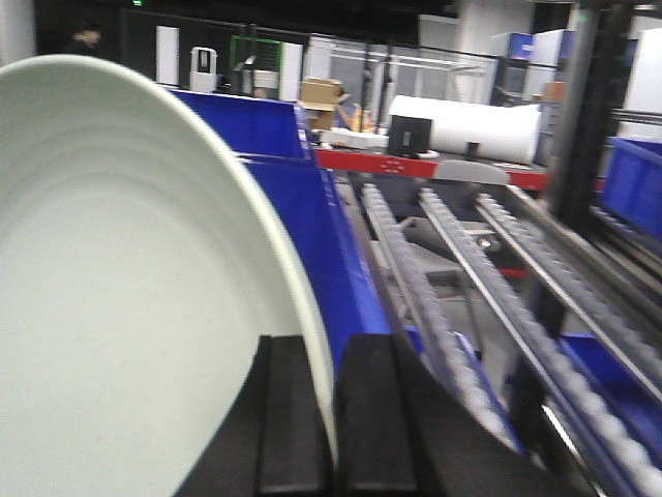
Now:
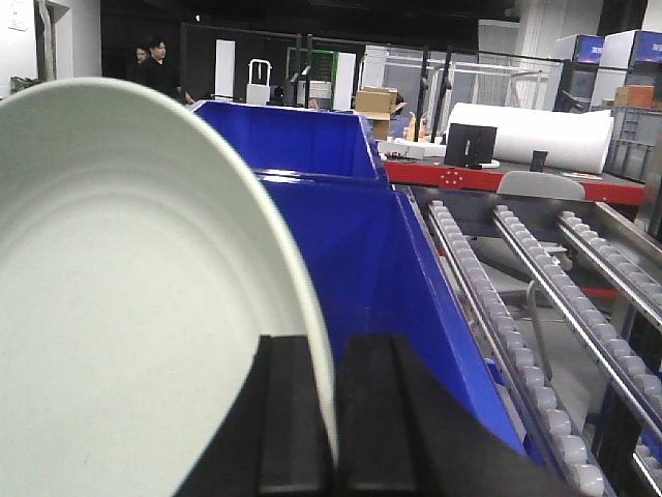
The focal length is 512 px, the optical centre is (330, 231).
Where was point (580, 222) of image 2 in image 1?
[494, 202]
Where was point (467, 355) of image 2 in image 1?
hidden
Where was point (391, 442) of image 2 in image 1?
on the gripper
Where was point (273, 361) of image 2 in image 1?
on the gripper
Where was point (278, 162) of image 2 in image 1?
hidden
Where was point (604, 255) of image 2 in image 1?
[512, 232]
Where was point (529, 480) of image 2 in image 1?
on the gripper
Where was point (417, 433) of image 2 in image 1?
on the gripper
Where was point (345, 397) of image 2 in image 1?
on the gripper
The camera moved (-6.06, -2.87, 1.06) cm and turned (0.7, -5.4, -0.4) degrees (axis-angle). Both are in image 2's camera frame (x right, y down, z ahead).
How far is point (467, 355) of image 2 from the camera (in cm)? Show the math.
Match in image 1: hidden, so can't triangulate
Depth ≈ 33.0 cm
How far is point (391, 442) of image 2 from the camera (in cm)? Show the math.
Match in image 1: it moves with the camera, so can't triangulate
Depth ≈ 8.0 cm
